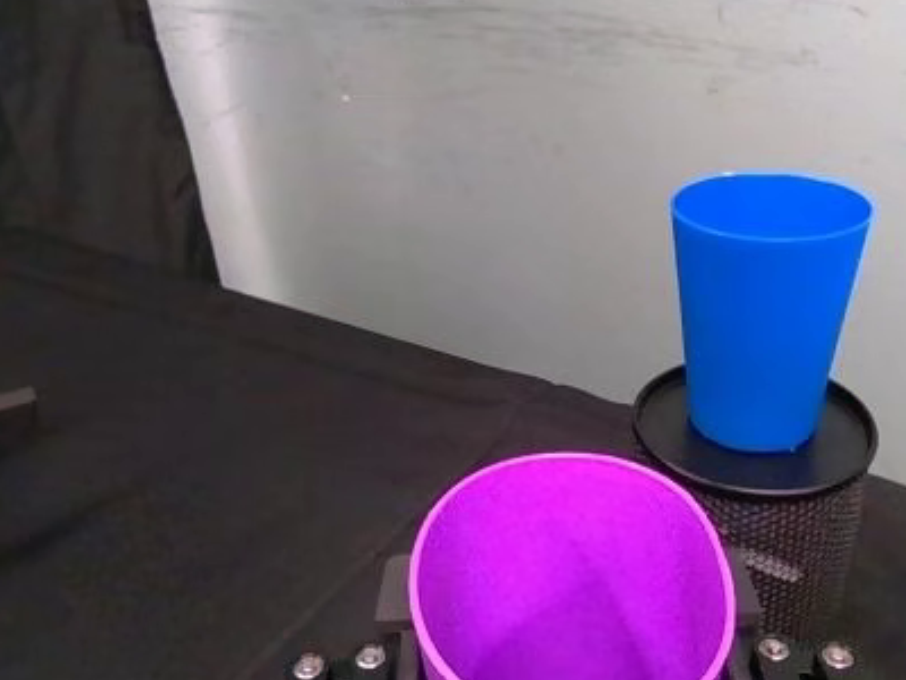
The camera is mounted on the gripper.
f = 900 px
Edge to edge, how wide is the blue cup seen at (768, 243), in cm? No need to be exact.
5 centimetres.
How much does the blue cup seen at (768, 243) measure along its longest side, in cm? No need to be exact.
10 centimetres.
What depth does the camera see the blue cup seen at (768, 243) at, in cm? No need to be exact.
26 centimetres.
